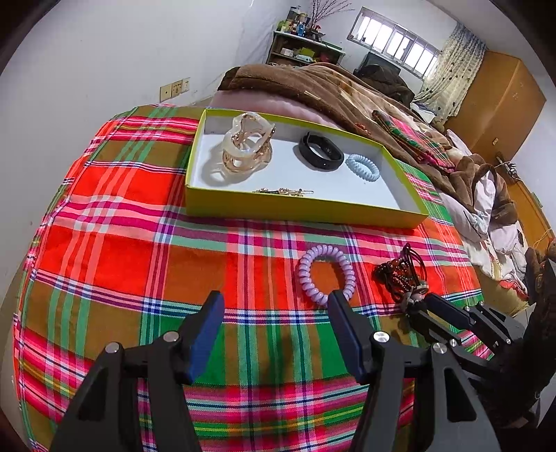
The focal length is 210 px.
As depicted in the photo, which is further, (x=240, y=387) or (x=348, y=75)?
(x=348, y=75)

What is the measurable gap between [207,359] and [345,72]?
74.55 inches

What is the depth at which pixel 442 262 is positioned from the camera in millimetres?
227

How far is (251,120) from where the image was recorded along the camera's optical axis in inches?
8.67

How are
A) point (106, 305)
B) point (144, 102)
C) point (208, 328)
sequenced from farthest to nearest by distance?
point (144, 102), point (106, 305), point (208, 328)

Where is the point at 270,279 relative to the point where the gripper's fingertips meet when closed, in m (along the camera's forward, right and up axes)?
(0.026, -0.003, 0.005)

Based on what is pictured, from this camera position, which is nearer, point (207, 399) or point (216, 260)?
point (207, 399)

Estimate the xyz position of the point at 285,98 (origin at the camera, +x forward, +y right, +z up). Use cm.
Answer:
(40.2, 2.4, 31.4)

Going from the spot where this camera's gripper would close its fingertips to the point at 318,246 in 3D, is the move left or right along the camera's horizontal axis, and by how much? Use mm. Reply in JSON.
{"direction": "right", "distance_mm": 37}

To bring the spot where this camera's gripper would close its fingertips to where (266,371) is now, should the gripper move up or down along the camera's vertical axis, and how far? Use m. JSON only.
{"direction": "down", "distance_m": 0.050}

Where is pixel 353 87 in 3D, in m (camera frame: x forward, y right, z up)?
(0.827, 0.398, 0.767)

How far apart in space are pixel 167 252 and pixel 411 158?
2.084 ft

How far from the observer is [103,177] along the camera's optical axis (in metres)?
0.16

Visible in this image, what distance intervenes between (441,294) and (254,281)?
223mm

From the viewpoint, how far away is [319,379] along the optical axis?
122 mm

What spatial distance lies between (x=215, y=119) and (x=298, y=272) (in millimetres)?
212

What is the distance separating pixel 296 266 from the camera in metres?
0.17

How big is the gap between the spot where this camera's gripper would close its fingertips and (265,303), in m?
0.02

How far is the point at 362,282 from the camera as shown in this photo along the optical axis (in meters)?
0.17

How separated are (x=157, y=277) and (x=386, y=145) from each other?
0.57m

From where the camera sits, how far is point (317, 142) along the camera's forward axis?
28.2cm

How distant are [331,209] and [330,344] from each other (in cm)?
11.2

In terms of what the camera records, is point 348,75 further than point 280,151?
Yes

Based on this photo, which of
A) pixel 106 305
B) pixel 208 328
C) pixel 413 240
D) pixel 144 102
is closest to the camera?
pixel 208 328

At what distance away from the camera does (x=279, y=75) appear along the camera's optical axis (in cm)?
41.4

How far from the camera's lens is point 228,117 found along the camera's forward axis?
0.23m

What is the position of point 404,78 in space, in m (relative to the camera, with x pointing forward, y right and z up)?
(1.578, 1.486, 1.836)
